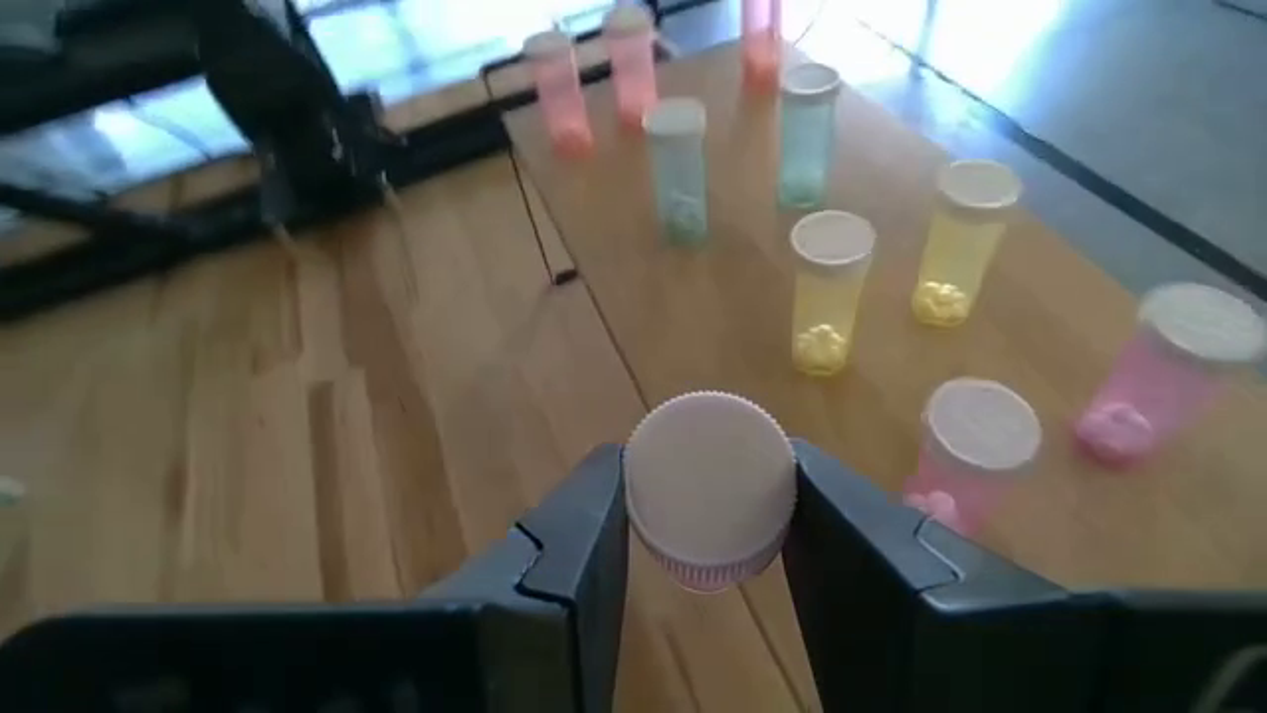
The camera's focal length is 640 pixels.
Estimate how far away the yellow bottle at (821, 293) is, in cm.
21.3
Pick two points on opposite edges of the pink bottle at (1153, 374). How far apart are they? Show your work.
Real size ≈ 6.6 cm
Opposite edges: (1081, 445), (1233, 298)
Apparent size = √((1233 − 1081)² + (445 − 298)²) = 211 px
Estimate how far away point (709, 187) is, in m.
0.337
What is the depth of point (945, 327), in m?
0.261
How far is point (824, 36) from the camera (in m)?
2.422
